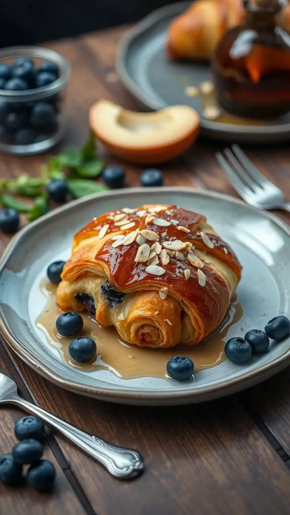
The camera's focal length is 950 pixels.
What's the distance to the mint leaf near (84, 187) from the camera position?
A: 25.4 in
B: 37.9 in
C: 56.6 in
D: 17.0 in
A

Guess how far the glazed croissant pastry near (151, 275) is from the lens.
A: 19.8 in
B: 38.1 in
A

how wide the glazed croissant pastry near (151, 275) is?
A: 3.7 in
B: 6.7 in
A

